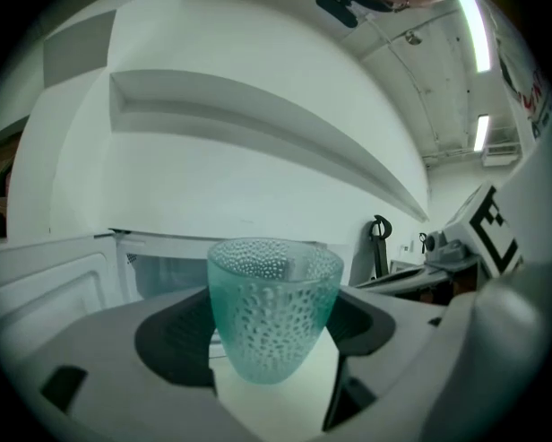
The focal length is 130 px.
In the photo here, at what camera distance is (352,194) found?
0.787 meters

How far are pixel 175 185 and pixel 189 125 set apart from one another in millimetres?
232

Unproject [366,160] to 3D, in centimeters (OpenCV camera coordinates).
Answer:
(56.1, -37.9, 71.3)

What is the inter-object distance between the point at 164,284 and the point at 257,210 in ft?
1.295

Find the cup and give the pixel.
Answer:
[272,301]

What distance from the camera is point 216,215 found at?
43.8 centimetres

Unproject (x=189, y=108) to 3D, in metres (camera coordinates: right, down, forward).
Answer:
(-0.325, -0.429, 0.367)

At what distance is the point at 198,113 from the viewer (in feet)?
1.266

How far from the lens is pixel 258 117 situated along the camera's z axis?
47.9 cm

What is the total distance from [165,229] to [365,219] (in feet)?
3.644

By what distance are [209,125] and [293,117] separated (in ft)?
1.087

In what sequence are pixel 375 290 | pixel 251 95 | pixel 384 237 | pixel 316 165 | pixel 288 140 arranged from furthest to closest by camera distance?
pixel 384 237
pixel 316 165
pixel 288 140
pixel 251 95
pixel 375 290

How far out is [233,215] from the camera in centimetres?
46.5

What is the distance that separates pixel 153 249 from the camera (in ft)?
0.463

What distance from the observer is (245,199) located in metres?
0.484

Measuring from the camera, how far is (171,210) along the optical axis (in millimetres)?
370

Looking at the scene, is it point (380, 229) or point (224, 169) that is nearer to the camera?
point (224, 169)

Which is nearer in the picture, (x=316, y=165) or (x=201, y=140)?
(x=201, y=140)
